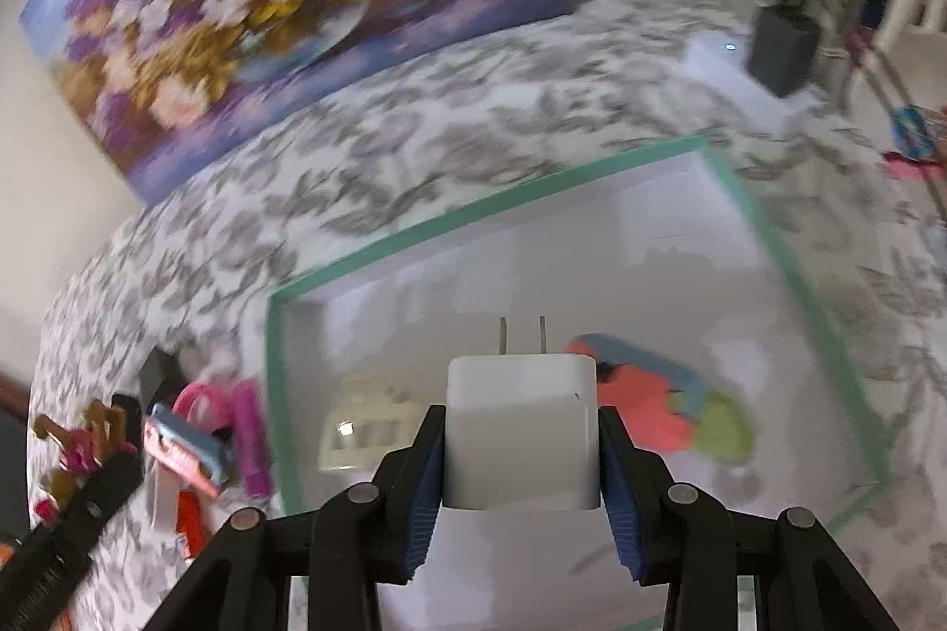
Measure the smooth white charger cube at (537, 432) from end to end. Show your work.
True size ≈ 4.0 cm
Opposite edges: (445, 432), (597, 432)
Size in pixels = 597 - 445 = 152 px
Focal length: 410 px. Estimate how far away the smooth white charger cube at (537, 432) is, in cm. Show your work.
Depth = focal length · true size / size in pixels = 410 · 4.0 / 152 = 10.8 cm
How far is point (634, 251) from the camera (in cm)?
22.7
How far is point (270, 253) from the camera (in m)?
0.280
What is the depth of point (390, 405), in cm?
19.0
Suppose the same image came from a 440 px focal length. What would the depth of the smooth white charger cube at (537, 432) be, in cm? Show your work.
Depth = focal length · true size / size in pixels = 440 · 4.0 / 152 = 11.6 cm
